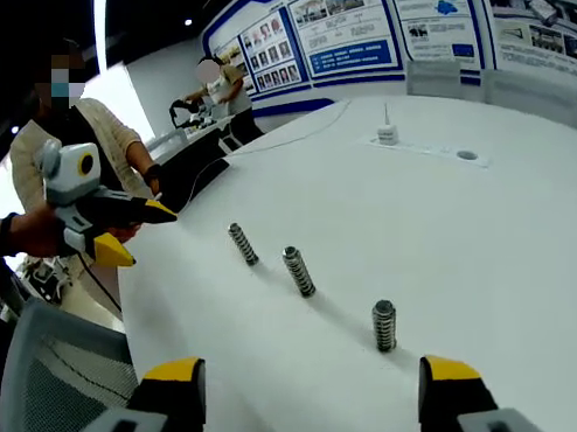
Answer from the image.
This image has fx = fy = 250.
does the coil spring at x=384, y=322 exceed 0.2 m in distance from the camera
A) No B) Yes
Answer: A)
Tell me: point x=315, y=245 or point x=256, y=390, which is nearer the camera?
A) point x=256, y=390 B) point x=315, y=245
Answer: A)
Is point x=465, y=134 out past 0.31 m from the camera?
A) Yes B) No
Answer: A)
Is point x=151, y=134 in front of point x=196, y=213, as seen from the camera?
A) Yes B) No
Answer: B)
